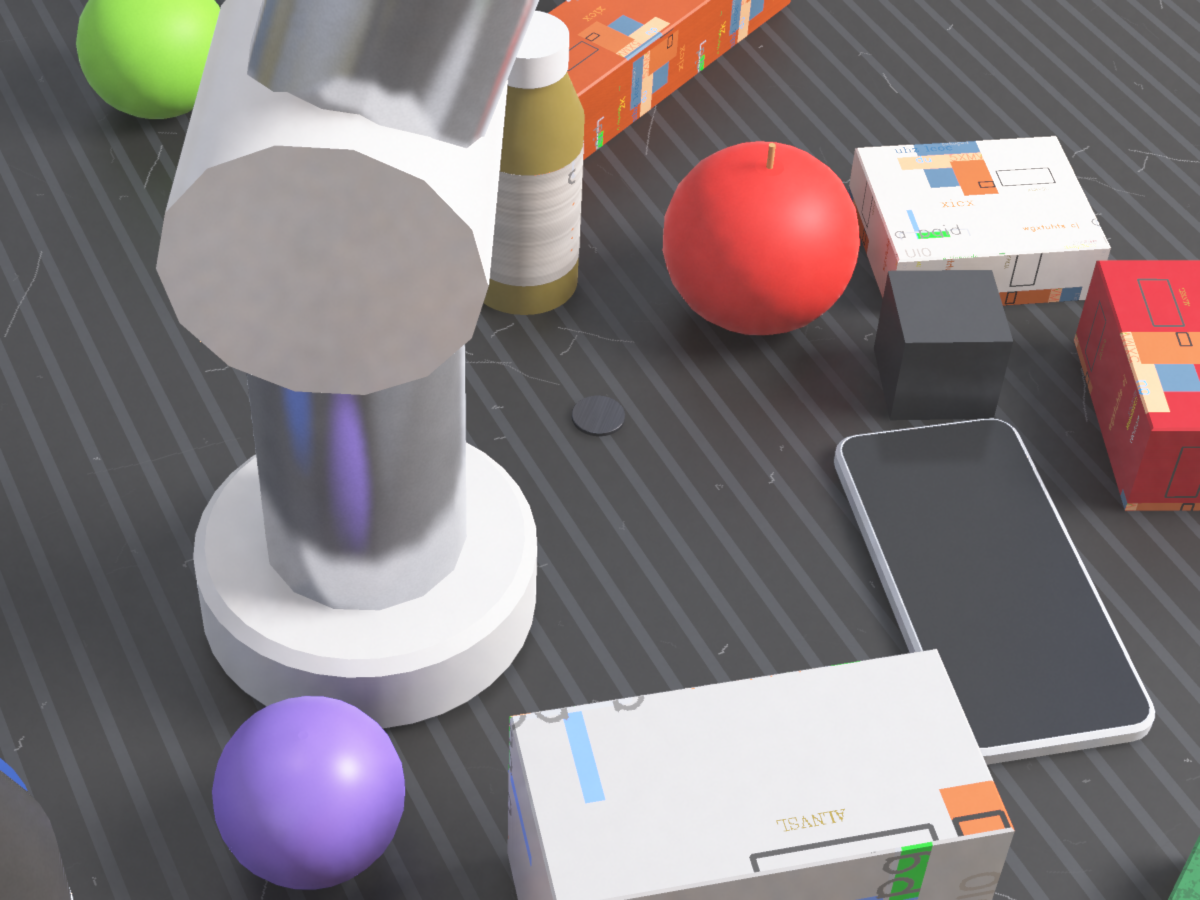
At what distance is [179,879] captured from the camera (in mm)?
616

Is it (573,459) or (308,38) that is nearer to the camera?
(308,38)

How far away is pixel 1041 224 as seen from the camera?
807 millimetres

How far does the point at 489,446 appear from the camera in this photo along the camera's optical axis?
29.47 inches

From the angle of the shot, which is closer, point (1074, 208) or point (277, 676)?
point (277, 676)

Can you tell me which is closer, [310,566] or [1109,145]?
[310,566]

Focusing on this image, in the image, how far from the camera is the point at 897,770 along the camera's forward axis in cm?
56.8

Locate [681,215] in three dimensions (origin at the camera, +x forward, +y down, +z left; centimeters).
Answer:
(76.4, -8.8, -3.1)

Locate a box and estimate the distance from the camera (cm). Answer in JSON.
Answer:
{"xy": [979, 215], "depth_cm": 80.9}

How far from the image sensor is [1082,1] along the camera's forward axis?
0.970 metres

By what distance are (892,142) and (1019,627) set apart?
0.278 m

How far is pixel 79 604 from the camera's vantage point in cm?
68.9

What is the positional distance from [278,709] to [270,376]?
4.14 inches

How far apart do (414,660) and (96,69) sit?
34.1 cm

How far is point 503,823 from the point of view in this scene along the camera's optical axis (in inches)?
24.99

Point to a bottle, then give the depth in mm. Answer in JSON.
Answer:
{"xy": [538, 178], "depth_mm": 752}

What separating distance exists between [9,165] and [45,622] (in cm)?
25.2

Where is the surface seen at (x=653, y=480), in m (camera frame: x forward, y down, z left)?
(0.740, 0.011, -0.019)

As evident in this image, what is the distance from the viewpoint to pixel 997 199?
0.817m
